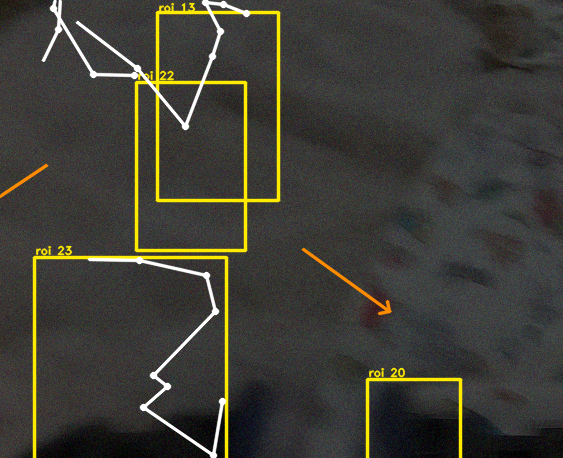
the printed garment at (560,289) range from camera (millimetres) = 185
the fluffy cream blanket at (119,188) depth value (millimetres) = 230
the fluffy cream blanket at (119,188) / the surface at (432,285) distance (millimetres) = 158
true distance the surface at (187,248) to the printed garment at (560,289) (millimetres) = 171
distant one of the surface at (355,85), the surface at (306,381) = surface at (355,85)
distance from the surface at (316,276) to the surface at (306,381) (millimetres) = 49
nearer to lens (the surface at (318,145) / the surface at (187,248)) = surface at (187,248)
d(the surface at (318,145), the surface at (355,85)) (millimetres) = 58
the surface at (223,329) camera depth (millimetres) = 184
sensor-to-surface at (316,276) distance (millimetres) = 202
